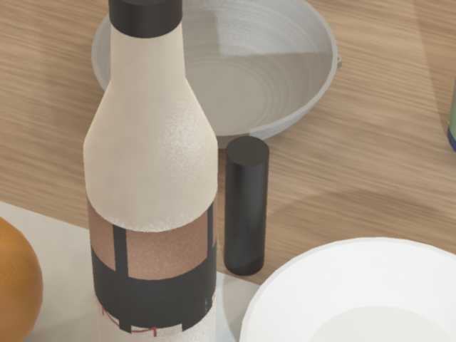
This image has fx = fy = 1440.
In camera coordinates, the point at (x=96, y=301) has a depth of twenty-eight inches.
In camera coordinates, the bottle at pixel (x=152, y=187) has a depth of twenty-four inches.
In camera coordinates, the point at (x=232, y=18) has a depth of thirty-five inches.
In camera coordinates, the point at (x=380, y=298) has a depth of thirty inches.
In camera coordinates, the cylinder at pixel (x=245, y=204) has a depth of twenty-nine inches.
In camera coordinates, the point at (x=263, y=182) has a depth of twenty-nine inches.
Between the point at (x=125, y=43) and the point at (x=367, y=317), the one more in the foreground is the point at (x=125, y=43).
